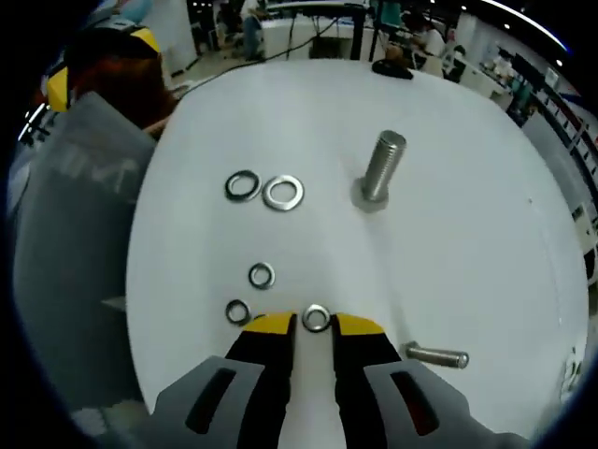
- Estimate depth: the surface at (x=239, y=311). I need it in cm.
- about 12.4 centimetres
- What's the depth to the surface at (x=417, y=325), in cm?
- about 11.8 centimetres
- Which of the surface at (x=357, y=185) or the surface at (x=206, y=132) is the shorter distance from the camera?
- the surface at (x=357, y=185)
